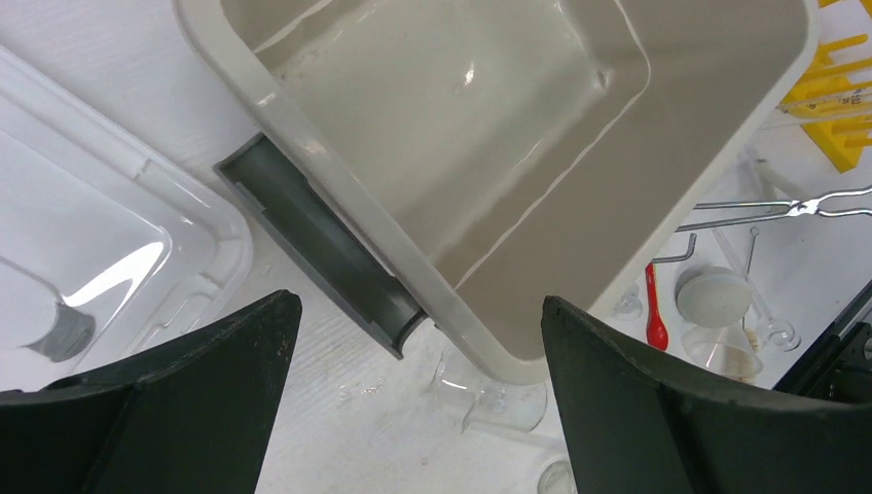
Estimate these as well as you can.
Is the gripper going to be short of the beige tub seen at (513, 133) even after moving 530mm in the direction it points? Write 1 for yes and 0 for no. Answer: 0
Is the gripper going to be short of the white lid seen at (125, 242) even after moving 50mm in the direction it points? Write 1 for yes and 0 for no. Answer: 1
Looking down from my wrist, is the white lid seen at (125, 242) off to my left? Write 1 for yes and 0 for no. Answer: 1
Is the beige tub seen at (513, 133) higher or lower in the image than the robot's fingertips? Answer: higher
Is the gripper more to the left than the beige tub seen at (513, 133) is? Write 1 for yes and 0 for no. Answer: 1
